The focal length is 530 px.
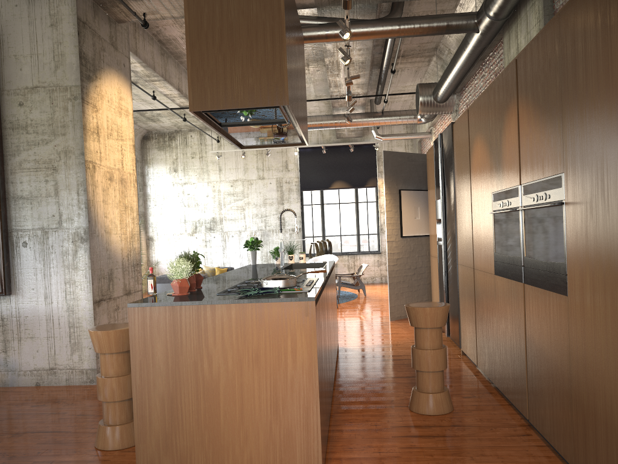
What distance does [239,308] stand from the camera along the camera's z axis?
348 centimetres

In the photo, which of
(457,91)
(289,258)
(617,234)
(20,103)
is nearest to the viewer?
(617,234)

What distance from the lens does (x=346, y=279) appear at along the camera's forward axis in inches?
678

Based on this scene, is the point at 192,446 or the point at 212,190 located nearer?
the point at 192,446

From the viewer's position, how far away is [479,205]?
18.7 ft

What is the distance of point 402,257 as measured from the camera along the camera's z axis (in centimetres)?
1003

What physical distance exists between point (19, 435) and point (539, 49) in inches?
207

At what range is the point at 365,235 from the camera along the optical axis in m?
17.2

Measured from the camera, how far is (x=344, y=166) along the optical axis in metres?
17.1

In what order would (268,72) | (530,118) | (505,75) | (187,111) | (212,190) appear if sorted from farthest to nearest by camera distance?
(212,190), (187,111), (505,75), (530,118), (268,72)

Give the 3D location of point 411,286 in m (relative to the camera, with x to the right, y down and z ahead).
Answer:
(1.96, 0.71, 10.19)

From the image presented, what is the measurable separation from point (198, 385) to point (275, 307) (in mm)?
734

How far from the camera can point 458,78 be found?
9.12 metres

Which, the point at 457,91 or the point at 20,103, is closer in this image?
the point at 20,103

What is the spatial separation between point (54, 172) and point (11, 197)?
61cm

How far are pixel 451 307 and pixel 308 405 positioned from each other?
4.48 m

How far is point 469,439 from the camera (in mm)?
4197

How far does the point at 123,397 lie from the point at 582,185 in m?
3.70

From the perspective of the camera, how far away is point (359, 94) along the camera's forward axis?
1170 cm

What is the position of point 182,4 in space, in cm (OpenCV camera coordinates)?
(-161, -312, 683)

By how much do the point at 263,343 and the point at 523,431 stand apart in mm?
2356

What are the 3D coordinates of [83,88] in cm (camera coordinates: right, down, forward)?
(-265, -189, 629)

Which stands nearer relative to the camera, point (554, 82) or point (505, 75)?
point (554, 82)
